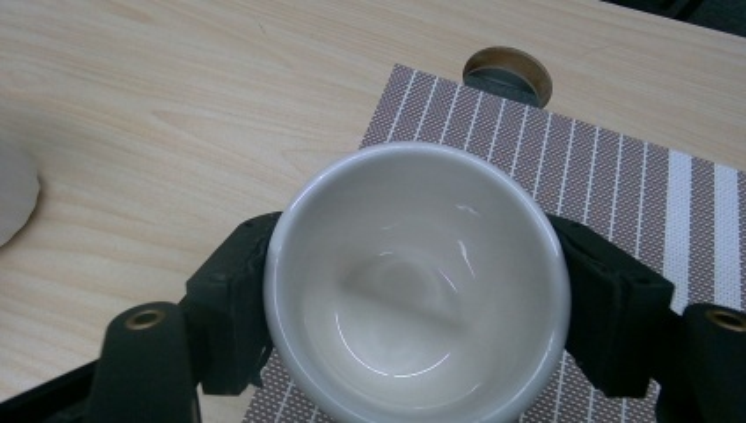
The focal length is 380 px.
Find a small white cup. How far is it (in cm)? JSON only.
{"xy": [414, 282], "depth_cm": 10.3}
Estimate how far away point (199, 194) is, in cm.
18.0
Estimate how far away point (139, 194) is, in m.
0.179
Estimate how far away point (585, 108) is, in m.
0.207
